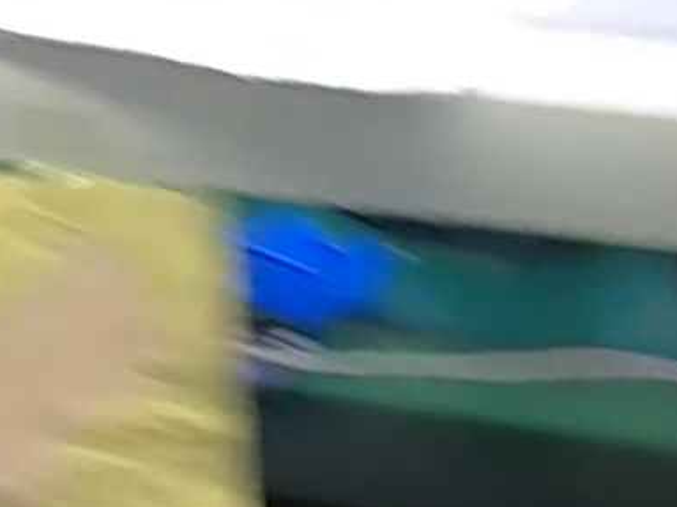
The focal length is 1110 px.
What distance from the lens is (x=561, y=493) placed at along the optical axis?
47.73 inches

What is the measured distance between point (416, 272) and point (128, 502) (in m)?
0.761

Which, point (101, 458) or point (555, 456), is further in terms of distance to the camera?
point (555, 456)

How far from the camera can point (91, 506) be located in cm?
50.2

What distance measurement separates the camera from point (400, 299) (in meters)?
1.235

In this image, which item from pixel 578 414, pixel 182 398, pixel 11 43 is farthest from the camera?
pixel 578 414

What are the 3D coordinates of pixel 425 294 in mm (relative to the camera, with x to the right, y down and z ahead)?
(97, 45, 1232)

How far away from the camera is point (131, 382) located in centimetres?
46.9

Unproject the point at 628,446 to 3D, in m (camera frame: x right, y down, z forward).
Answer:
(0.307, 0.204, 1.151)

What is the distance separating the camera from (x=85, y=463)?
19.37 inches

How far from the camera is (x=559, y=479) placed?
1.206m

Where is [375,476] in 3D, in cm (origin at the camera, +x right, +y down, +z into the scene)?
(4.2, 24.8, 123.3)

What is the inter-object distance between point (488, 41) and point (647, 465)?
83.1 cm

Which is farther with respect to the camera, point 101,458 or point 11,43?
point 101,458

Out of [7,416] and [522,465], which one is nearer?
[7,416]

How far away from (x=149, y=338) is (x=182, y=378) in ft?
0.081

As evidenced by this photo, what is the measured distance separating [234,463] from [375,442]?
744mm

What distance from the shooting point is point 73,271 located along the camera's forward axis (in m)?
0.449

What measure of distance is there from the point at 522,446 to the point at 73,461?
780 mm

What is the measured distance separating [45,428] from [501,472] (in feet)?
2.646

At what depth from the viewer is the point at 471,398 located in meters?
1.153

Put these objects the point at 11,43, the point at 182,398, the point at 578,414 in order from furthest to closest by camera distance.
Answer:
the point at 578,414, the point at 182,398, the point at 11,43

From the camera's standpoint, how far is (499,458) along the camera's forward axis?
1.210 m
